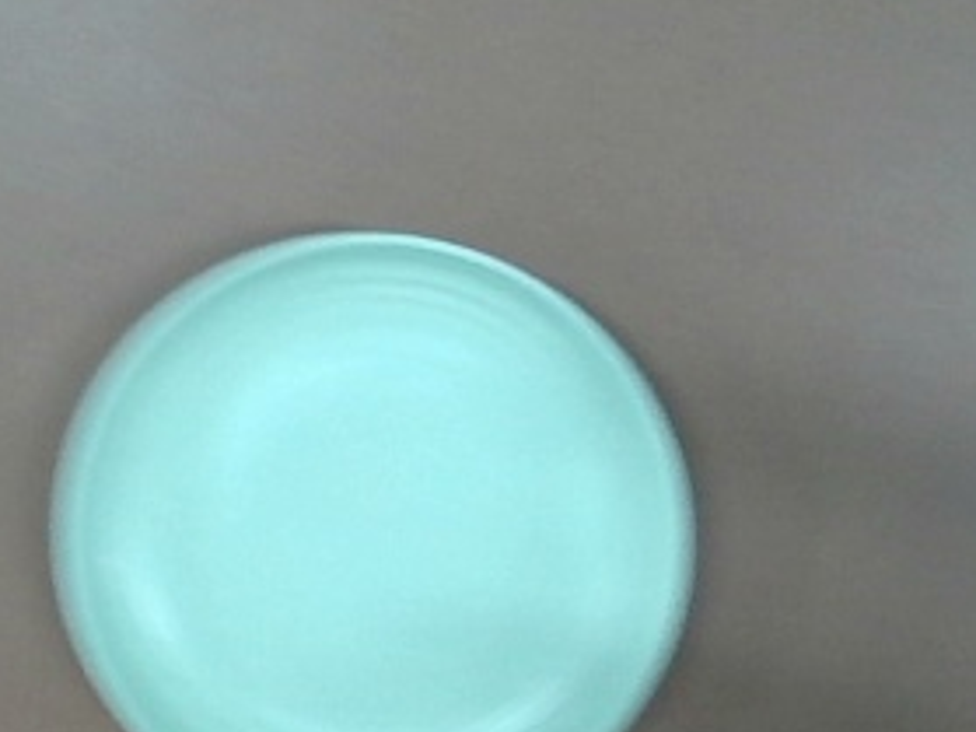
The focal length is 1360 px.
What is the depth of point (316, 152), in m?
0.43
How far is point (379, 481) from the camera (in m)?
0.45
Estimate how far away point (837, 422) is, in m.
0.44
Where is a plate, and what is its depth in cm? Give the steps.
Location: (372, 537)
Endpoints: (50, 537), (694, 537)
Span in the image = 694 - 50 = 644 px
Actual span ~ 20.4 cm
Depth = focal length * actual span / span in the image = 1360 * 20.4 / 644 = 43.1 cm
